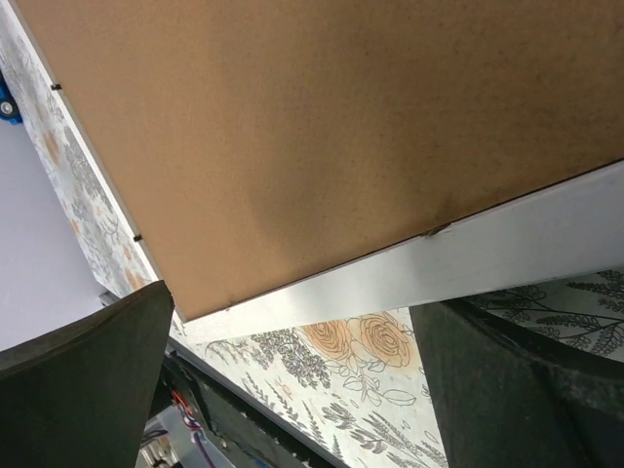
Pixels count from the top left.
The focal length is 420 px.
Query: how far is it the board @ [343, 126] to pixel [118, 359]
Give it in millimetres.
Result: 93 millimetres
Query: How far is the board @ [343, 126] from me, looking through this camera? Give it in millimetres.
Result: 133 millimetres
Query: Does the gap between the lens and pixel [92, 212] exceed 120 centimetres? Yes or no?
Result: No
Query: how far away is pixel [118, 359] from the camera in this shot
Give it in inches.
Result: 4.0 inches
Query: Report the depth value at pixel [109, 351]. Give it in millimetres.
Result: 97 millimetres
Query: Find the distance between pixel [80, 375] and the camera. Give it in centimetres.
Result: 8.4 centimetres
